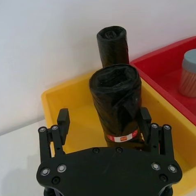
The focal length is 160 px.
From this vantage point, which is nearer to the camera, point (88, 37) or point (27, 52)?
point (27, 52)

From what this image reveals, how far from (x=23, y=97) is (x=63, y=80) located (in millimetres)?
83

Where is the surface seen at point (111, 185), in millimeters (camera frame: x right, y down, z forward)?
(8, 50, 92)

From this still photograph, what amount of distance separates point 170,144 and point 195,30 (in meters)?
0.354

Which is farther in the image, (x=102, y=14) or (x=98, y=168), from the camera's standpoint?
(x=102, y=14)

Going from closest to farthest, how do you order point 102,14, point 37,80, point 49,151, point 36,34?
point 49,151 → point 36,34 → point 102,14 → point 37,80

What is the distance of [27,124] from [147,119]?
28.5cm

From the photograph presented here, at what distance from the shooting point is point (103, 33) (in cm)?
23.3

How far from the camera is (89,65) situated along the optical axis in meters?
0.315

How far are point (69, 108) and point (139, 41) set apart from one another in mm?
199

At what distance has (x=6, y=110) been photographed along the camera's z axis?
30.9 centimetres

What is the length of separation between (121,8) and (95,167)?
26.7 cm

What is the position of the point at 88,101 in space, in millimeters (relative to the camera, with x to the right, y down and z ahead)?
(-20, 9, 353)

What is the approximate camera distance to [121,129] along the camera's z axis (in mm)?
169

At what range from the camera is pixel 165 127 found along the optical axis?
14.7cm

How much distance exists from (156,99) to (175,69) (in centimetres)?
18.6

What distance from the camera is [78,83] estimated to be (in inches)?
12.48

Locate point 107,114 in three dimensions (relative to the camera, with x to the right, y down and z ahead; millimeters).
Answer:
(9, 16, 158)

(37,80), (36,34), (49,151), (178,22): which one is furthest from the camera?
(178,22)

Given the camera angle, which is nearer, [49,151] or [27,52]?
[49,151]

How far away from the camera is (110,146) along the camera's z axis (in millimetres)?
201

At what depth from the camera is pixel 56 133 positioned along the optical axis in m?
0.145

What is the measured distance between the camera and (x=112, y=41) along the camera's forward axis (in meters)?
0.212
